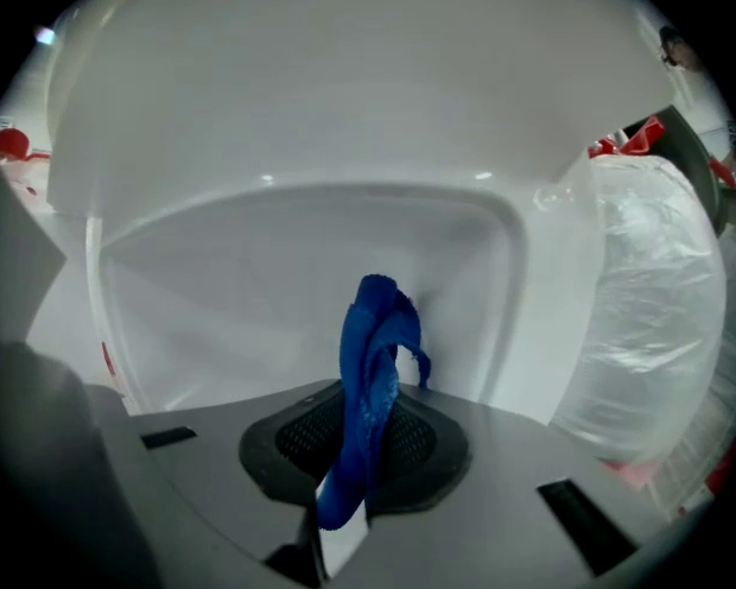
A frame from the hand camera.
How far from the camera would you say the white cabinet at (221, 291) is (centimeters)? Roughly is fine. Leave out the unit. 19
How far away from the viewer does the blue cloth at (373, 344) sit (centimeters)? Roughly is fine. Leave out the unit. 7
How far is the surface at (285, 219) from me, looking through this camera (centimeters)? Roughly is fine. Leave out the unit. 18
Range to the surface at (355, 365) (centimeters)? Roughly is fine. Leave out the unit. 7
